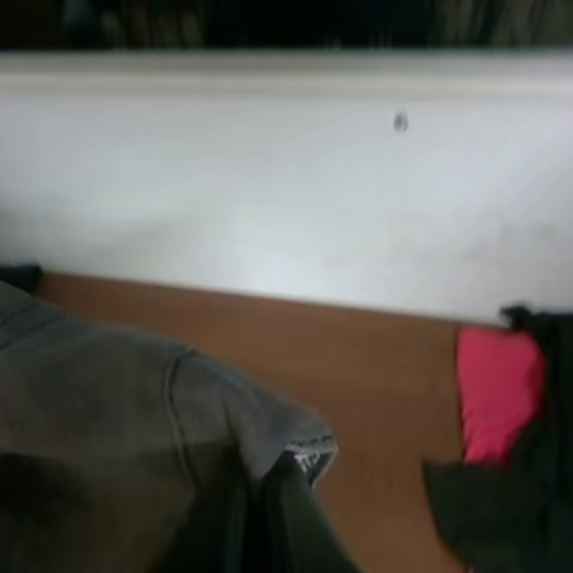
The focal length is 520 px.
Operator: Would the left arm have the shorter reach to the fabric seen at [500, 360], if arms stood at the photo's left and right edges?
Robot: no
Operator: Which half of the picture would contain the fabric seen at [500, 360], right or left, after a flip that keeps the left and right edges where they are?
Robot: right
